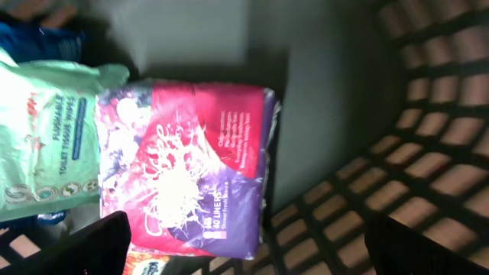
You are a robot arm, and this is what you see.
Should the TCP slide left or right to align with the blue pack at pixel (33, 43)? Left, as far as I can tell.
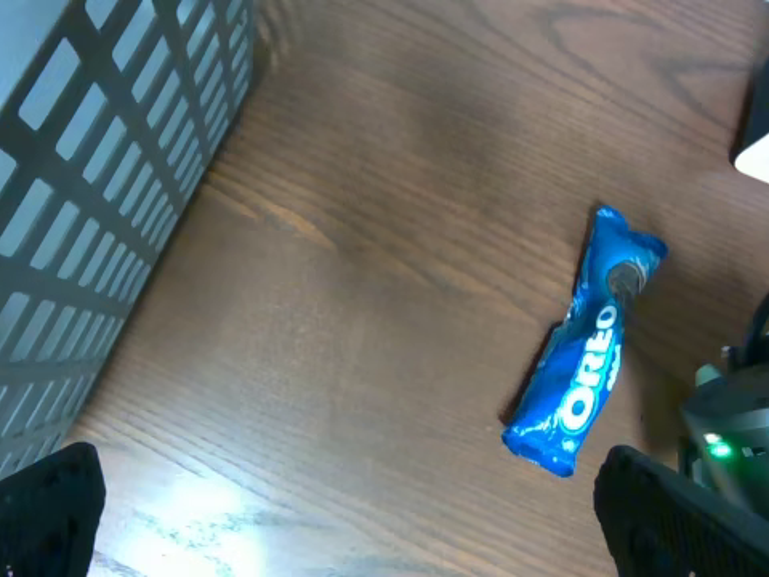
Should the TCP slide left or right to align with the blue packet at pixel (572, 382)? Right, as far as I can tell.
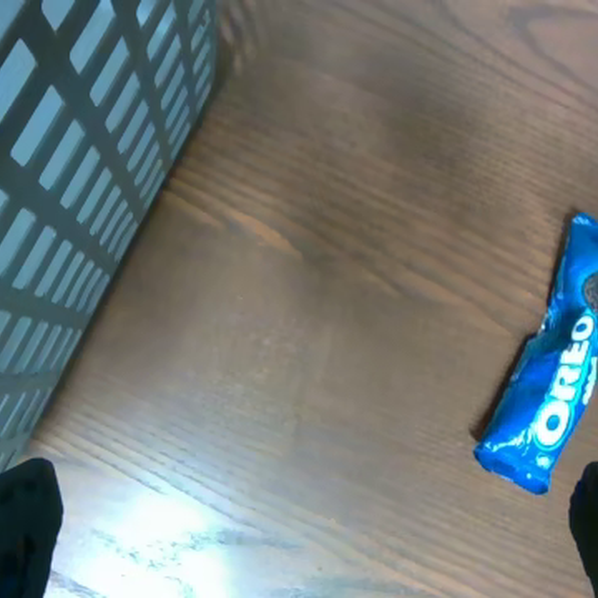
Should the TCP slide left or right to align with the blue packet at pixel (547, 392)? Right, as far as I can tell.
